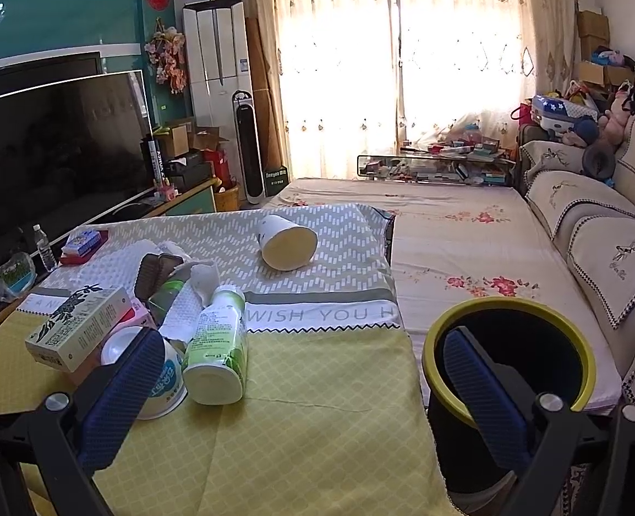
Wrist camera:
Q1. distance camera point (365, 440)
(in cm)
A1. Approximately 24.5 cm.

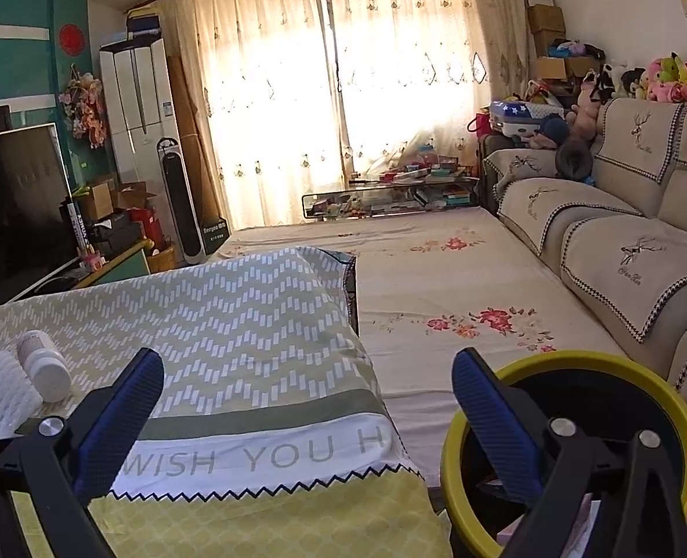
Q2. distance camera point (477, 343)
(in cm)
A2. Approximately 107.1 cm.

